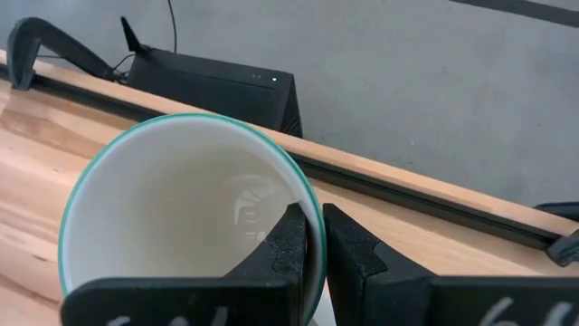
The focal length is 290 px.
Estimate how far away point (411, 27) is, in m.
1.216
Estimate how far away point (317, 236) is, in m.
0.089
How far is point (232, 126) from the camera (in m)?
0.097
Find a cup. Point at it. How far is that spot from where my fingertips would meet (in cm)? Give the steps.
Where the fingertips would meet: pixel (313, 214), depth ≈ 10.9 cm
Cup: pixel (185, 190), depth ≈ 12.7 cm
Forward = object depth − fingertip depth = 12.7 − 10.9 = 1.8 cm
Right of the fingertips ≈ -5.4 cm
Down from the fingertips ≈ -0.7 cm
Distance = √(forward² + right² + down²) = √(1.8² + (-5.4)² + (-0.7)²) = 5.7 cm
